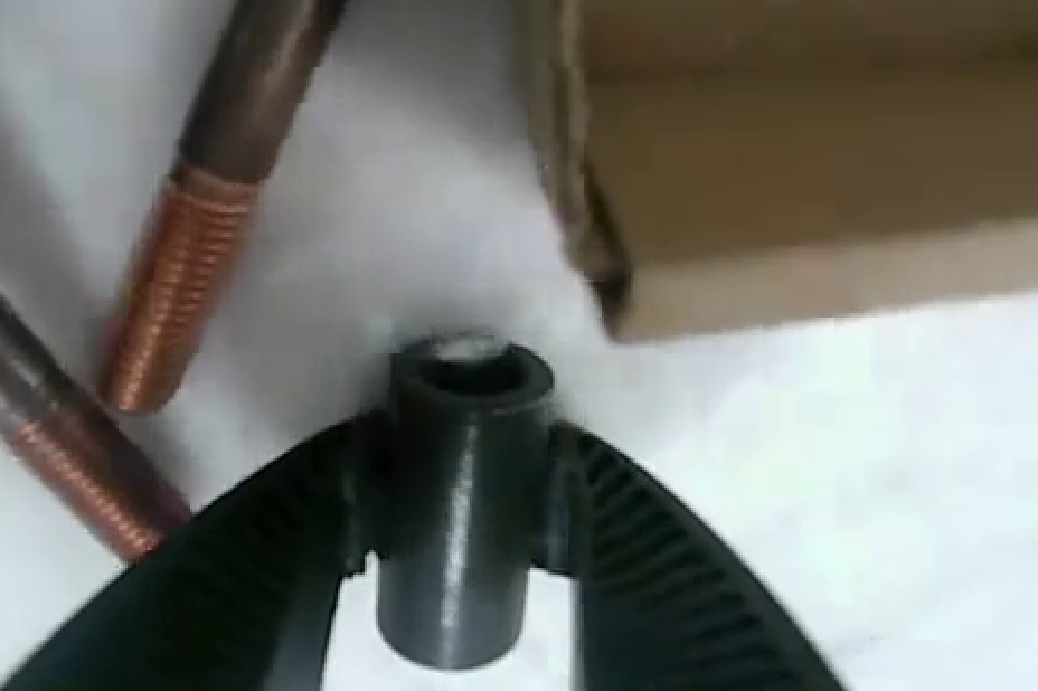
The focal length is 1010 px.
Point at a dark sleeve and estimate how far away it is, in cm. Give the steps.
Location: (457, 562)
Opposite edges: (466, 341), (466, 669)
Span in the image = 669 - 341 = 328 px
True span ~ 3.9 cm
Depth = focal length * true span / span in the image = 1010 * 3.9 / 328 = 12.0 cm
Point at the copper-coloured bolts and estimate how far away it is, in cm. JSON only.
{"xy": [265, 81], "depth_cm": 9.9}
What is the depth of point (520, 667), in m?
0.15
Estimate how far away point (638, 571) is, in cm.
9.7
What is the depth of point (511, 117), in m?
0.11
